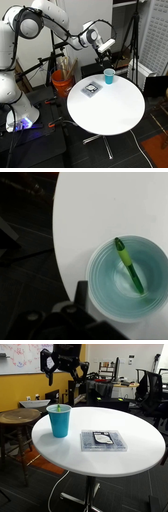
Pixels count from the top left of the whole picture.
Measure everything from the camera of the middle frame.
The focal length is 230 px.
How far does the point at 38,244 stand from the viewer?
116.4cm

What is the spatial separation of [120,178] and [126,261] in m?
0.170

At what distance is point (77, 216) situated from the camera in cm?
38.5

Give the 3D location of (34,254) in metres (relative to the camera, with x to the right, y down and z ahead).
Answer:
(-0.207, -0.007, 0.975)

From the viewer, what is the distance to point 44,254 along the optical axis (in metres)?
1.162

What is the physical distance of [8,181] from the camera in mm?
990

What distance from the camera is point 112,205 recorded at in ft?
1.215

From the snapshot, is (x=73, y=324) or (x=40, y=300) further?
(x=40, y=300)

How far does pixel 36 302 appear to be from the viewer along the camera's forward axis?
3.798 feet

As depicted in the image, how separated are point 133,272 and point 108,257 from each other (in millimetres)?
38

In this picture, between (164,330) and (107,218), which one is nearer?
(164,330)

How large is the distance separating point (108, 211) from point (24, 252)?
88.1 centimetres

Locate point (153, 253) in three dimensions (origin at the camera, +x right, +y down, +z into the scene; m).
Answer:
(0.079, -0.003, 0.253)

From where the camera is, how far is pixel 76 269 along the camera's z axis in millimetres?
376

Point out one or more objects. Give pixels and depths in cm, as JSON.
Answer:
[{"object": "pen", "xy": [129, 266], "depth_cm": 27.5}]

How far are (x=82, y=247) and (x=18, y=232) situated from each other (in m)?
0.895

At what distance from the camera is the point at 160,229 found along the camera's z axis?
0.345 metres

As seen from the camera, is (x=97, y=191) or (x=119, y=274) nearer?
(x=119, y=274)
